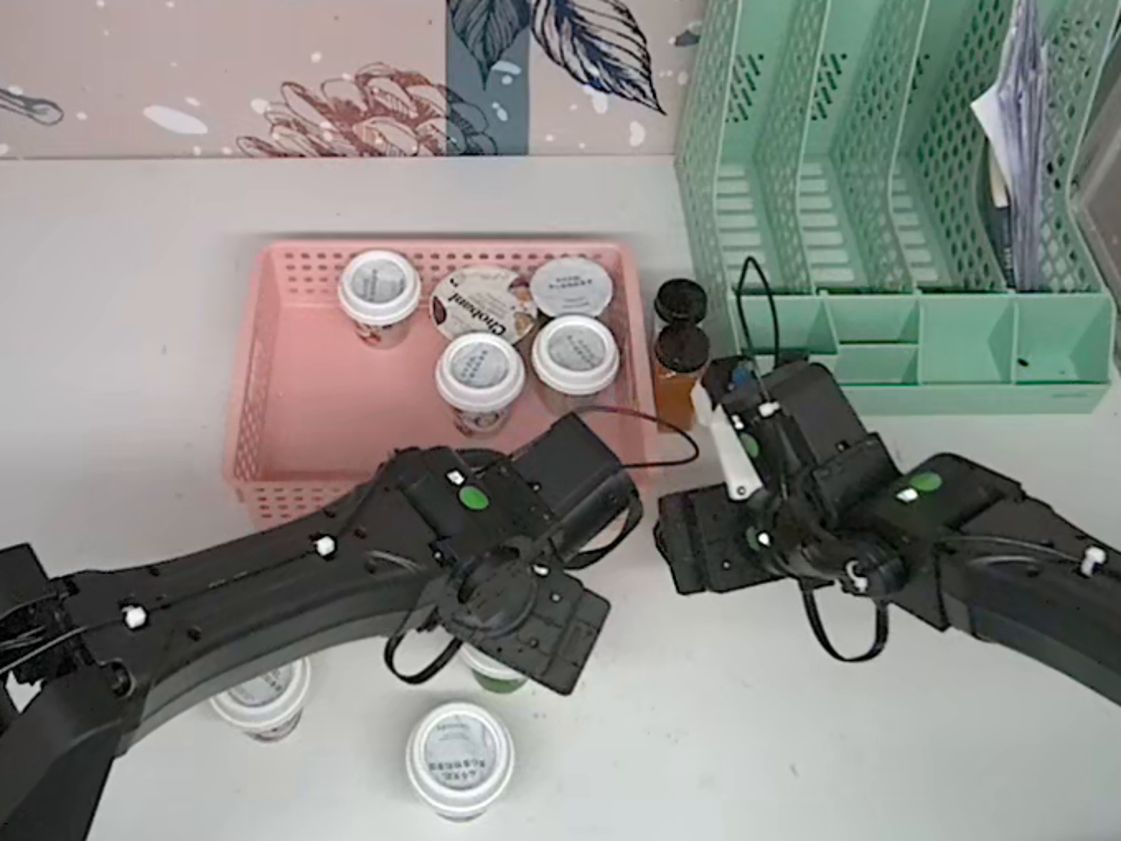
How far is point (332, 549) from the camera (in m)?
0.540
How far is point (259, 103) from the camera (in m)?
1.223
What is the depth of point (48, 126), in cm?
123.7
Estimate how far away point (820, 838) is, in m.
0.842
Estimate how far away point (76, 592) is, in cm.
47.9
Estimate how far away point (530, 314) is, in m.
1.051
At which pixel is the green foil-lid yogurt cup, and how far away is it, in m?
(564, 287), 1.063 m
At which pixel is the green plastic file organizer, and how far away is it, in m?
(877, 140), 1.121 m
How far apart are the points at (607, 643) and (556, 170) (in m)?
0.512
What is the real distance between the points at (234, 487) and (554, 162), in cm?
50.9
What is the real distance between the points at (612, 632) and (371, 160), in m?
0.561
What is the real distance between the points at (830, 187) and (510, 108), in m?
0.336
